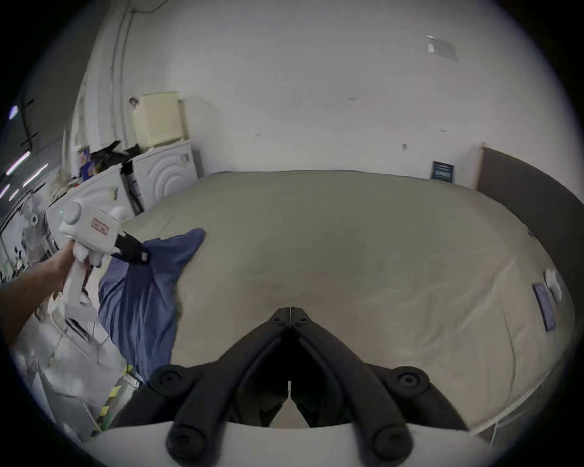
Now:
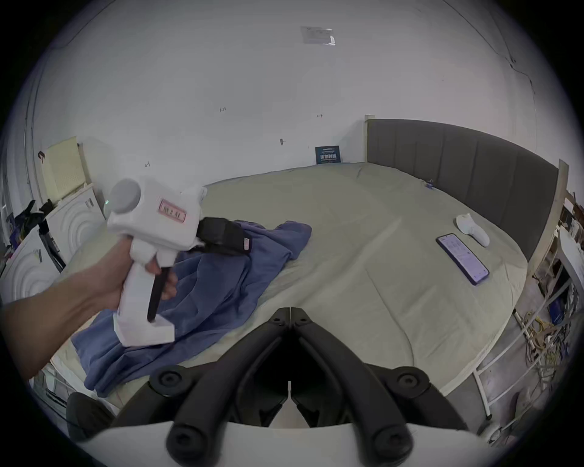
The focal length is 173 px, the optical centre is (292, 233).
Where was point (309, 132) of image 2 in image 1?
[429, 144]
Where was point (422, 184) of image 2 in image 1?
[525, 230]
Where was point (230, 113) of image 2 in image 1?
[355, 105]
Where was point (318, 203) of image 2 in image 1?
[450, 223]
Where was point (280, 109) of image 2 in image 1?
[405, 114]
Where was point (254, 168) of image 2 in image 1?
[371, 166]
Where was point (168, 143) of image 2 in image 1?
[285, 120]
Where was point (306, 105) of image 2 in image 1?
[428, 117]
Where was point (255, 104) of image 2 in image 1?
[382, 102]
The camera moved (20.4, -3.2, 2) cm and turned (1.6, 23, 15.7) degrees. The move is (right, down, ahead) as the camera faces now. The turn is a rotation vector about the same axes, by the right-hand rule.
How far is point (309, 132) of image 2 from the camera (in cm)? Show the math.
Same point in image 1: (429, 144)
Lens distortion: too large to triangulate
Depth ≈ 101.4 cm
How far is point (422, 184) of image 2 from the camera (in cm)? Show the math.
Same point in image 1: (525, 230)
Lens distortion: too large to triangulate
Depth ≈ 57.2 cm
